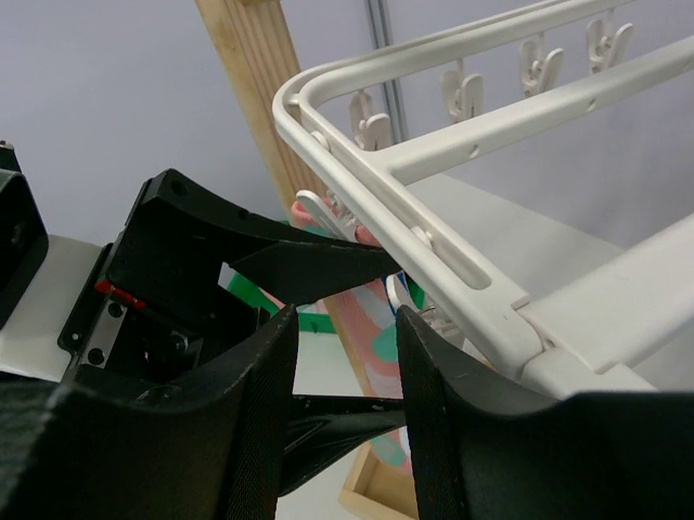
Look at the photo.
The picture puts point (616, 294) at a depth of 11.0cm.
From point (210, 481) to point (527, 172) it is 83.1cm.
Checking point (170, 316) against point (268, 42), the farther from the camera turns out to be point (268, 42).
Measured point to point, point (88, 337) and point (616, 294) are 17.3cm apart.
